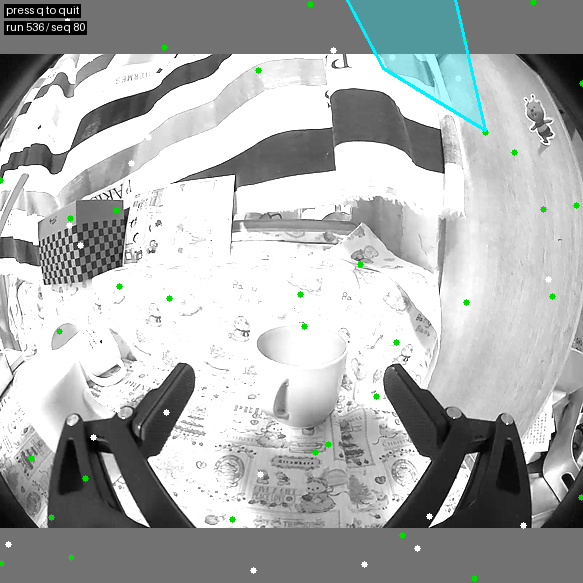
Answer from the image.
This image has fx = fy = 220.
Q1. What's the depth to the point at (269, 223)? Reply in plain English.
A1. The scene depth at the point at (269, 223) is 36.9 centimetres.

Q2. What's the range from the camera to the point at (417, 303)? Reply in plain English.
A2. The scene depth at the point at (417, 303) is 24.0 centimetres.

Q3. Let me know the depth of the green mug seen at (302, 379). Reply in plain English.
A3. The camera is separated from the green mug seen at (302, 379) by 17.6 centimetres.

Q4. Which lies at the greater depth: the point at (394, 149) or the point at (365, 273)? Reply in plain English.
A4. Between the point at (394, 149) and the point at (365, 273), the object deeper in the scene is the point at (365, 273).

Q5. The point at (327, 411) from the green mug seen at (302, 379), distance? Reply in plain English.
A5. A string stretched from the point at (327, 411) to the green mug seen at (302, 379) would measure 6.1 centimetres.

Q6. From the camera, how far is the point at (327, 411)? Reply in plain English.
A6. Seen from the camera, the point at (327, 411) lies at a depth of 20.3 centimetres.

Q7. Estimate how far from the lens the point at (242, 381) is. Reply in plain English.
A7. From the viewpoint of this photo, the point at (242, 381) is 28.5 centimetres away.

